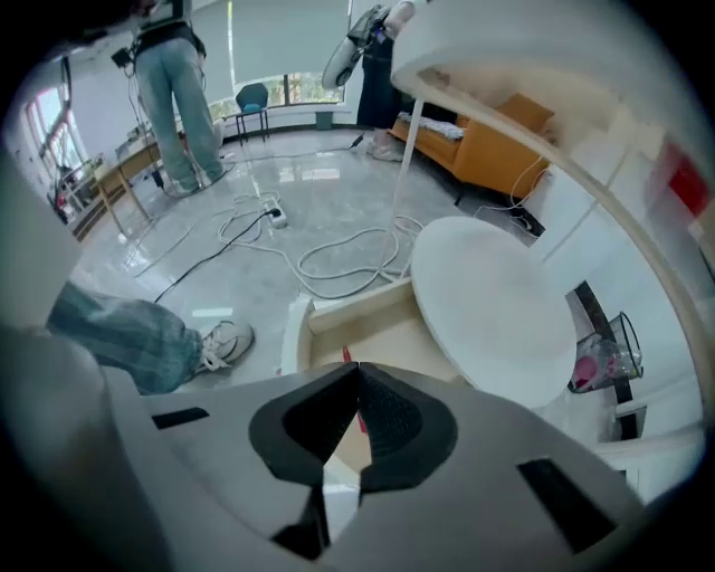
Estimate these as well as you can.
Query: How far is it from the open drawer located at <385, 324> over to the surface at <341, 126>, in cm? No need to be exact. Leave out the unit.
Result: 308
Query: The surface at <260, 139> and the surface at <216, 368>: which one is nearer to the camera?
Result: surface at <216, 368>
Query: What's the depth of the surface at <438, 334> in this frame, in cm? No need to be exact. Leave out the unit.
Result: 21
Query: What's the range from the camera to the surface at <345, 126>, in cm? No need to be exact. Leave out the unit.
Result: 211
Query: The open drawer located at <385, 324> — depth, in cm? No need to be exact. Leave out the unit.
Result: 32
Query: What's the camera depth reading for the surface at <371, 345>, in cm? No need to be exact. Leave out the unit.
Result: 30
Query: Distance of the surface at <349, 131> from the lens, in cm? No need to be exact. Leave out the unit.
Result: 206
Query: the depth at the surface at <341, 126>, in cm? No need to be exact. Leave out the unit.
Result: 211
